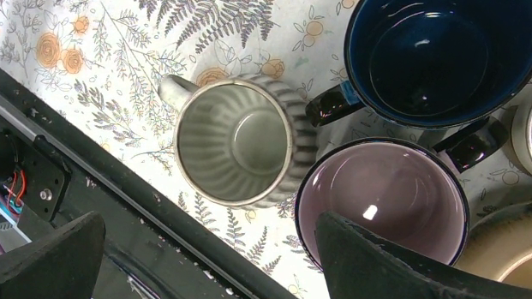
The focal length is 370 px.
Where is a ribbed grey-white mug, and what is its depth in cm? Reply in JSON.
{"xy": [244, 140], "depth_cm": 32.0}
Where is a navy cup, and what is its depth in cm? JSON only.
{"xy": [446, 37], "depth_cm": 24.6}
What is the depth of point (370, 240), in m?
0.107
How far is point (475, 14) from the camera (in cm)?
22.1
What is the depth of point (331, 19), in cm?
28.5
